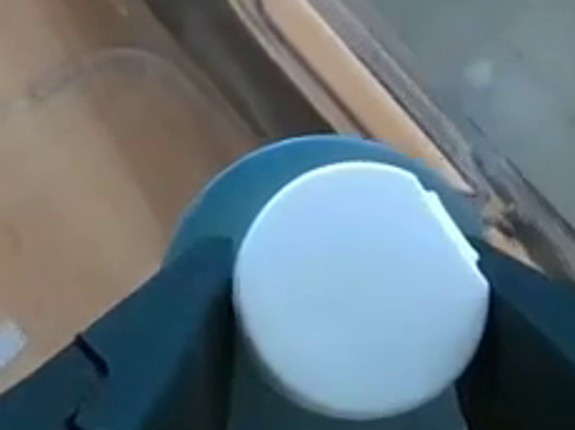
Let's figure out how wide the white cap located at (358, 281) is. I need it in mm.
The width of the white cap located at (358, 281) is 26 mm.

The white cap located at (358, 281) is how far from the camera (mm)?
The z-distance from the camera to the white cap located at (358, 281) is 89 mm.

